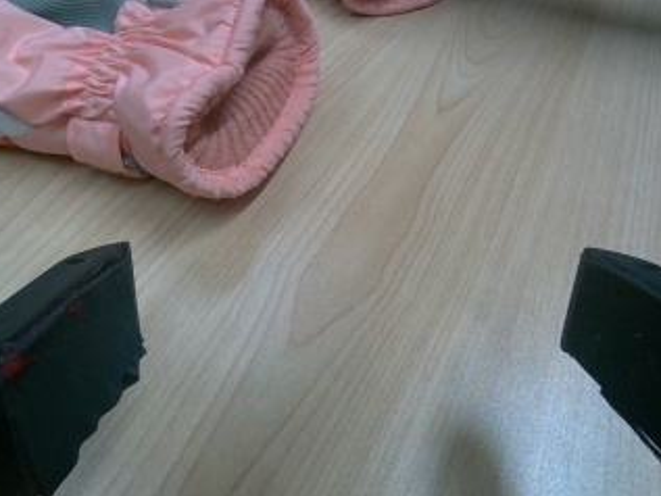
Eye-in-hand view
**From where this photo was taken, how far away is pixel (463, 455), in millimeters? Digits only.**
110

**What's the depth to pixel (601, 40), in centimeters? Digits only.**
25

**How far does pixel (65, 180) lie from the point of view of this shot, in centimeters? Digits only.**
17

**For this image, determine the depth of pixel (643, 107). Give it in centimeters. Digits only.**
21

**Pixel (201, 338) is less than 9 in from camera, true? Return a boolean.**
true

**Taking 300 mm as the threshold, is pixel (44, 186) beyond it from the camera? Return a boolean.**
false

